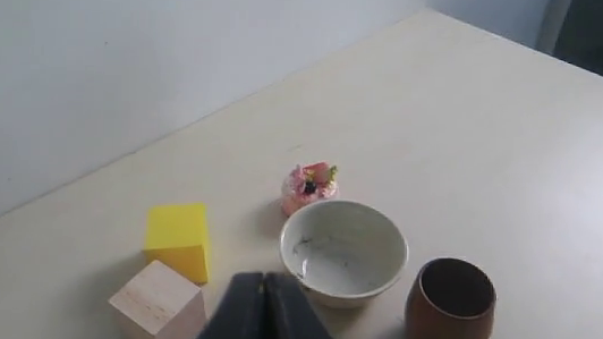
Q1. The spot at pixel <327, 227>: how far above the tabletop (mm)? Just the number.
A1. 27

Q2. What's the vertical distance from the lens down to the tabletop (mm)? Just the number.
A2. 481

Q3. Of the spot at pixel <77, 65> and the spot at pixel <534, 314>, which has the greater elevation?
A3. spot at pixel <77, 65>

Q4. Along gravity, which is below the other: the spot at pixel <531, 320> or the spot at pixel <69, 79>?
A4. spot at pixel <531, 320>

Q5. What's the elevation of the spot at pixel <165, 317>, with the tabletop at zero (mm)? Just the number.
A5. 62

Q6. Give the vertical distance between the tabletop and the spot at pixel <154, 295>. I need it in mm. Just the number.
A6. 61

